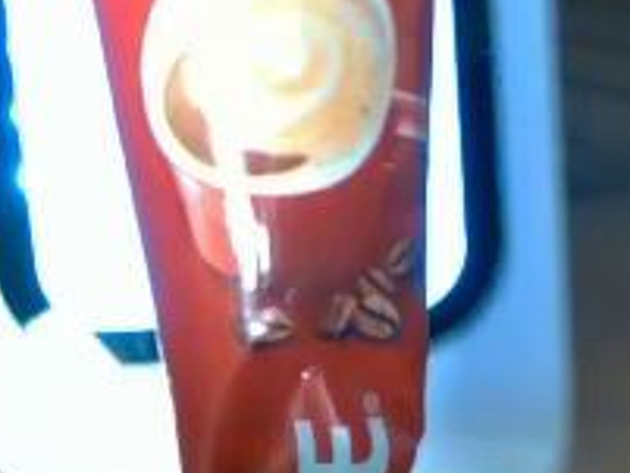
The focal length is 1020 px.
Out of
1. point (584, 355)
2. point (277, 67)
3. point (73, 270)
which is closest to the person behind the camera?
point (277, 67)

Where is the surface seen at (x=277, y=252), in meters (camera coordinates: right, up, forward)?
(-0.003, -0.001, 0.068)

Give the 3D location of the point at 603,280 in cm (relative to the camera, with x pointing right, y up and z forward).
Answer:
(5.9, -0.9, 21.0)

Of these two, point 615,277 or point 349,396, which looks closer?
point 349,396

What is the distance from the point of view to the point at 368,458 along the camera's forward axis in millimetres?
70

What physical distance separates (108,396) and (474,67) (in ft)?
0.236

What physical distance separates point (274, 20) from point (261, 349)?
0.071 feet

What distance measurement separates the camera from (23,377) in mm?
153

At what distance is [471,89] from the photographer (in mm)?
144

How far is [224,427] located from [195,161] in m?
0.018

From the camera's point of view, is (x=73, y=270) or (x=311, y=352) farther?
(x=73, y=270)

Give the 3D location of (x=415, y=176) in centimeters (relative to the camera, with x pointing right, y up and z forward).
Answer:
(0.7, 0.4, 7.0)

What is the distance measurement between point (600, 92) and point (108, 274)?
0.392 ft

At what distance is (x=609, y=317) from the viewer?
20.8cm

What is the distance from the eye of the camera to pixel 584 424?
0.204 meters

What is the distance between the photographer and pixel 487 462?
0.152m

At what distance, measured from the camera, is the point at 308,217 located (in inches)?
2.66

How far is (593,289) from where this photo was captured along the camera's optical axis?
0.210 m

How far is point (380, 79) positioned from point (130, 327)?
9.2 cm

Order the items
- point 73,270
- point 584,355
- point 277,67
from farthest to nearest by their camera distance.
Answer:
point 584,355
point 73,270
point 277,67

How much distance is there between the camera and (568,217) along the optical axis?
8.41 inches
